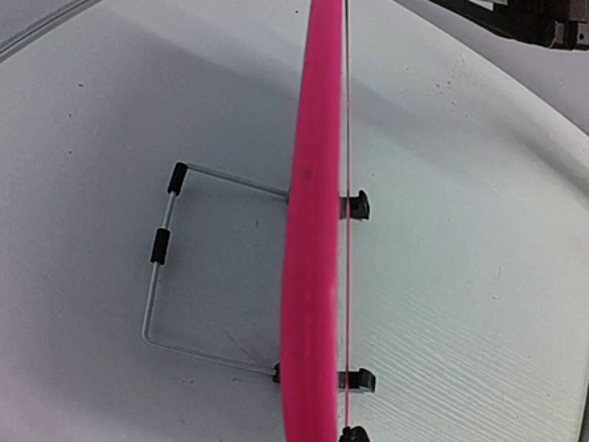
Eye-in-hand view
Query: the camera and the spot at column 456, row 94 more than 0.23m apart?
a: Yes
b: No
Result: a
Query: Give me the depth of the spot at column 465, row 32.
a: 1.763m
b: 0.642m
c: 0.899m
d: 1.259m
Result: b
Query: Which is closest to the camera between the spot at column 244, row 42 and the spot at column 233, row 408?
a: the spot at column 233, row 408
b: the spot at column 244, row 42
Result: a
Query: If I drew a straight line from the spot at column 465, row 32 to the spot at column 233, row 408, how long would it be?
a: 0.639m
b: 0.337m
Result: a
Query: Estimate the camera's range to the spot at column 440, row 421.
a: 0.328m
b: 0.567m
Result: a
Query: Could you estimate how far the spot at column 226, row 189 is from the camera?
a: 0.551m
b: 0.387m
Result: b
